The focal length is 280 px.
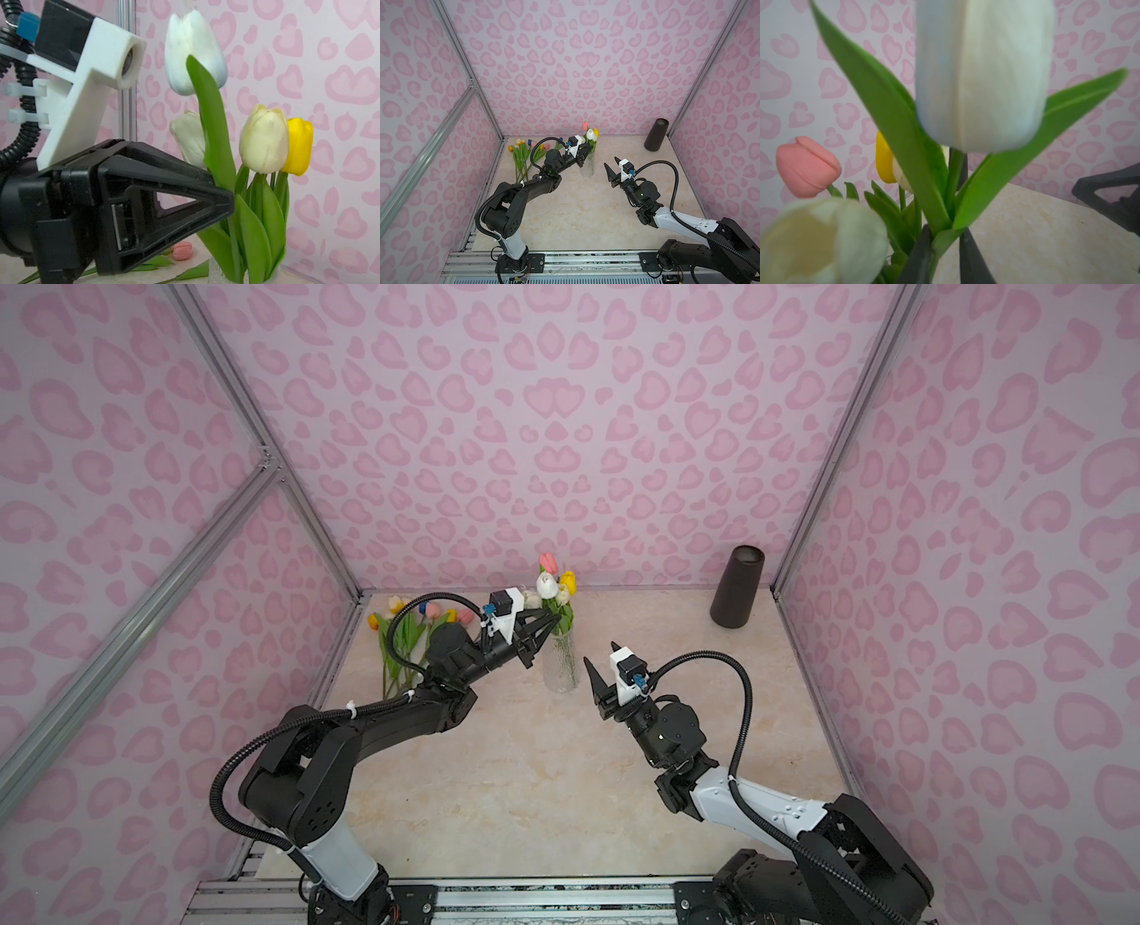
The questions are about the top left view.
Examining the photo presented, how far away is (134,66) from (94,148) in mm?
59

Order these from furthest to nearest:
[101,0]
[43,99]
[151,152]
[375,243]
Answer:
[101,0]
[375,243]
[151,152]
[43,99]

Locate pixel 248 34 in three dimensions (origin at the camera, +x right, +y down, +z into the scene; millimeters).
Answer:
(129, -214, 593)

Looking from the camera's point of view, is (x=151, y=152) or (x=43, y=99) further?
(x=151, y=152)

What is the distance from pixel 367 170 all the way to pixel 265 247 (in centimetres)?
34.9

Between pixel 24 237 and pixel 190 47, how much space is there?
0.464ft

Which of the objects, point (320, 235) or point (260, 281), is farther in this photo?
point (320, 235)

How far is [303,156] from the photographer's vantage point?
0.665 feet

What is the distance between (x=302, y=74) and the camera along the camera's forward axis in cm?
51.8

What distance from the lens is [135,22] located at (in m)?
0.818

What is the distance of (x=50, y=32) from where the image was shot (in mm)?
168

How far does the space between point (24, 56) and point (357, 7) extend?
1.609 ft

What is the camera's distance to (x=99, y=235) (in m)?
0.175

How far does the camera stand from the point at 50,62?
6.76 inches

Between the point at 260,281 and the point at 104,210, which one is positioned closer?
the point at 104,210

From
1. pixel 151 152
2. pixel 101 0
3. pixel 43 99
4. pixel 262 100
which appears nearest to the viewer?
pixel 43 99

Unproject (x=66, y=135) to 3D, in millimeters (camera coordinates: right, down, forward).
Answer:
(-66, -2, 179)

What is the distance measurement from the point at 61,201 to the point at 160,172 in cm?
5.2

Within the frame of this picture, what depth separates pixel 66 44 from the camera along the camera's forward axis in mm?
168

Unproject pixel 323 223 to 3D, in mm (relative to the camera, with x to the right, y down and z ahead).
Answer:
(270, 155, 508)

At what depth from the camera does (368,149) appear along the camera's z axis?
0.441 metres

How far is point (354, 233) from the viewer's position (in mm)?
468
